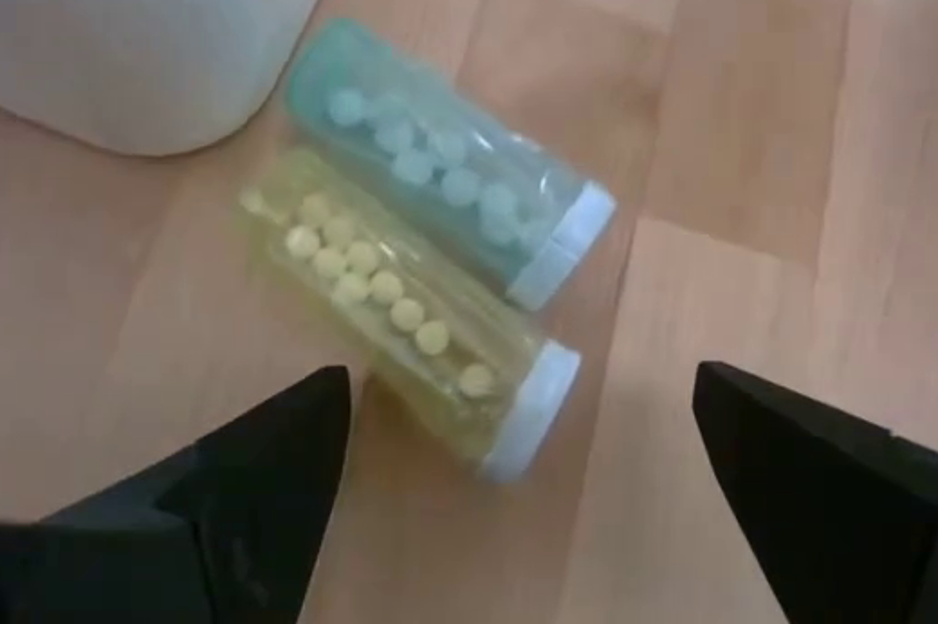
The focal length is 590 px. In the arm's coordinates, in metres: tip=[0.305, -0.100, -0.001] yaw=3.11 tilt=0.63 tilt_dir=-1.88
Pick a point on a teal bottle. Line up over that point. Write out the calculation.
Teal bottle: pixel (441, 156)
Spot straight below the gripper: (533, 400)
Error right in the picture ~ -0.018 m
Error up in the picture ~ 0.044 m
Picture right, in the arm's axes = (cos(yaw), sin(yaw)) = (cos(3.11), sin(3.11)) = (-1.000, 0.032)
Picture up, in the arm's axes = (-sin(yaw), cos(yaw)) = (-0.032, -1.000)
Move = error right * picture right + error up * picture up = -0.018 * (-1.000, 0.032) + 0.044 * (-0.032, -1.000) = (0.017, -0.045) m
Goal = tip + move = (0.305, -0.100) + (0.017, -0.045) = (0.322, -0.145) m
Distance to move = sqrt(0.017**2 + (-0.045)**2) = 0.048 m
Lined up already (within 0.02 m)? 0.048 >= 0.02, so no
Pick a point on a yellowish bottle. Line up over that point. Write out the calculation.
Yellowish bottle: pixel (415, 309)
Spot straight below the gripper: (533, 400)
Error right in the picture ~ -0.022 m
Error up in the picture ~ 0.015 m
Picture right, in the arm's axes = (cos(yaw), sin(yaw)) = (cos(3.11), sin(3.11)) = (-1.000, 0.032)
Picture up, in the arm's axes = (-sin(yaw), cos(yaw)) = (-0.032, -1.000)
Move = error right * picture right + error up * picture up = -0.022 * (-1.000, 0.032) + 0.015 * (-0.032, -1.000) = (0.022, -0.016) m
Goal = tip + move = (0.305, -0.100) + (0.022, -0.016) = (0.327, -0.116) m
Distance to move = sqrt(0.022**2 + (-0.016)**2) = 0.027 m
Lined up already (within 0.02 m)? 0.027 >= 0.02, so no
